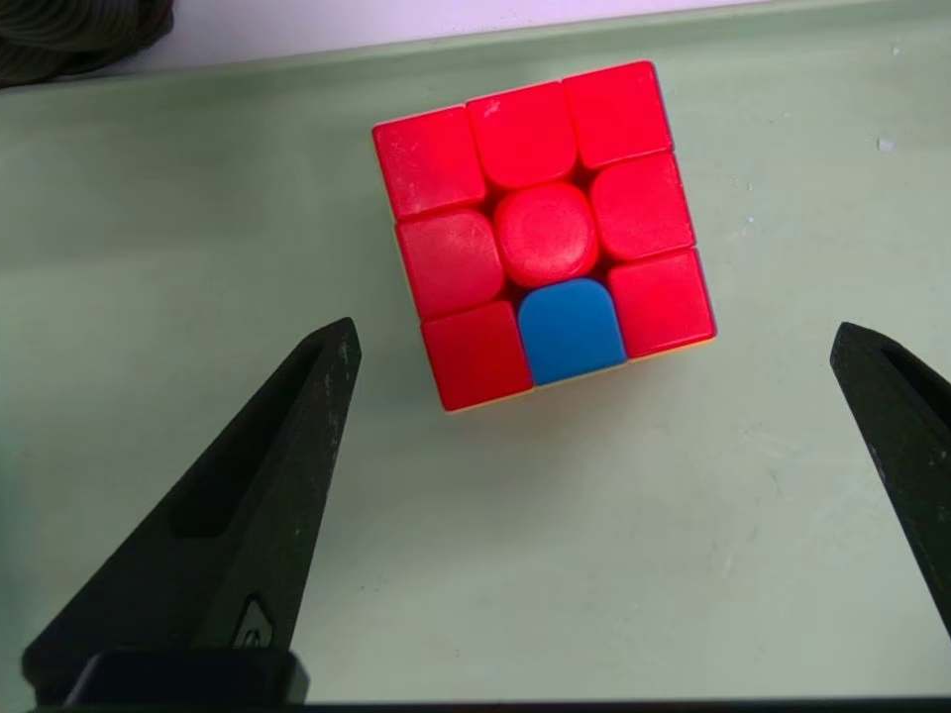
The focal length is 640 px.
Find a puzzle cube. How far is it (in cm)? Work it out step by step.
Location: (548, 233)
Endpoints: (510, 91), (581, 376)
Size in the image = √((581 − 510)² + (376 − 91)²) = 294 px
True size ≈ 5.5 cm
Depth = focal length × true size / size in the image = 640 × 5.5 / 294 = 12.0 cm
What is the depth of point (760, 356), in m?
0.182
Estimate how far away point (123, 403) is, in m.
0.172
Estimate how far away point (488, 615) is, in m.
0.179
